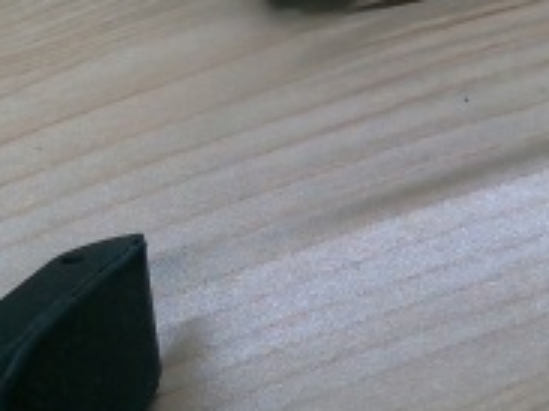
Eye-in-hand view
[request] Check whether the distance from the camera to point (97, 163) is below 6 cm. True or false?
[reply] False
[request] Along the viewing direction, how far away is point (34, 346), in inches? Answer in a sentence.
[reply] Relative to the camera, point (34, 346) sits at a depth of 2.6 in.
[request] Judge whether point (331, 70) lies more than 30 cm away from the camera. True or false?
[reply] False
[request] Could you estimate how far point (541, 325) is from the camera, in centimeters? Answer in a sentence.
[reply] Point (541, 325) sits 9.8 cm from the camera.
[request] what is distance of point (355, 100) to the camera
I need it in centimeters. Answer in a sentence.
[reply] Relative to the camera, point (355, 100) sits at a depth of 12.5 cm.
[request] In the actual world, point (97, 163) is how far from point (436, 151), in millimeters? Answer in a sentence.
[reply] The distance from point (97, 163) to point (436, 151) is 62 mm.
